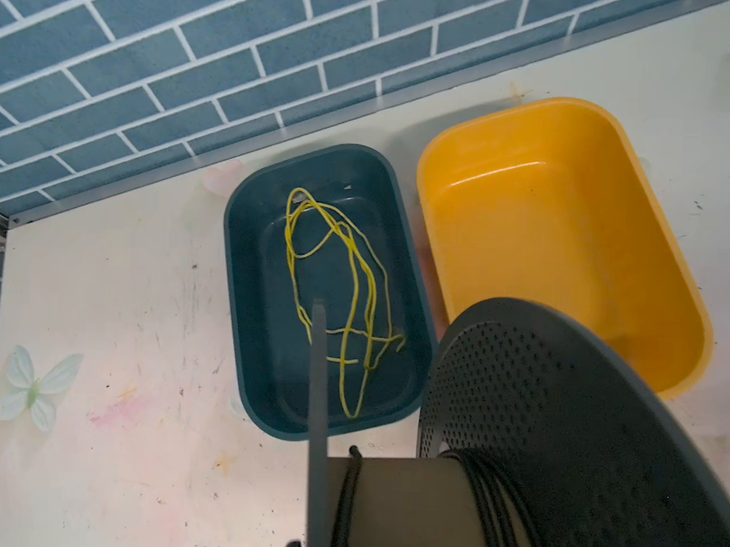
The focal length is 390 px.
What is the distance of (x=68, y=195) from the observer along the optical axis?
52.1 cm

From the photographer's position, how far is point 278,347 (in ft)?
1.24

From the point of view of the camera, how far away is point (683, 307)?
0.31 meters

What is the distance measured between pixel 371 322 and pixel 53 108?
0.41 m

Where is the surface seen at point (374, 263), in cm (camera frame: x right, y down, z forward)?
(0.7, -0.6, 40.3)

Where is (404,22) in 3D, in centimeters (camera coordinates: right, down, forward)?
(3.6, -23.6, 44.9)

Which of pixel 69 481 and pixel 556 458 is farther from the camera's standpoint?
pixel 69 481

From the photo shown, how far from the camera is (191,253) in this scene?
17.29 inches

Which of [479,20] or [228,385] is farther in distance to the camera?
[479,20]

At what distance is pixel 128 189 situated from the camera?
0.50 meters

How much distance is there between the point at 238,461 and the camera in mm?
345

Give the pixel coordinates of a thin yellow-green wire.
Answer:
[362,284]

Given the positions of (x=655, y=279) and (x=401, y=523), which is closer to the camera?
(x=401, y=523)

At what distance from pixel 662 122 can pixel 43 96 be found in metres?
0.62

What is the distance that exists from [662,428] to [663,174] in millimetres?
418

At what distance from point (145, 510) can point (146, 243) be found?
281mm

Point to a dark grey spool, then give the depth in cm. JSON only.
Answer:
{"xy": [585, 464], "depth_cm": 9.5}

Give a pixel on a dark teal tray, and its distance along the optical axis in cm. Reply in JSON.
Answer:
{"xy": [254, 289], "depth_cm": 38.5}

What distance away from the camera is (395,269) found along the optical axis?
0.39 m

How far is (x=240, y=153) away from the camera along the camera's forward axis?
1.645 ft

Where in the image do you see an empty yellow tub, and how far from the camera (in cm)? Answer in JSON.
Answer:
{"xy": [543, 233], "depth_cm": 40.1}
